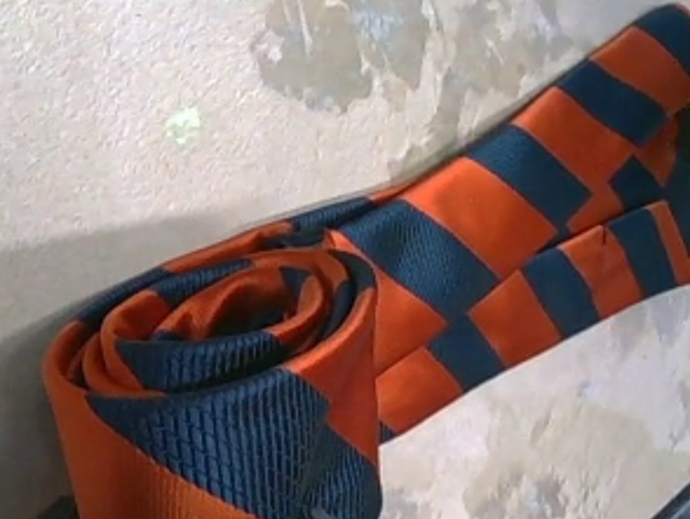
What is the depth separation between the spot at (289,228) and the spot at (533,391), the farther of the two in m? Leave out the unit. 0.098
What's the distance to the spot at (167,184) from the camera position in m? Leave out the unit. 0.172
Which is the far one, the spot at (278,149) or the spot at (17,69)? spot at (278,149)
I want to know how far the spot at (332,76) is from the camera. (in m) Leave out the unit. 0.208
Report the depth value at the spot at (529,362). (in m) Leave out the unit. 0.284
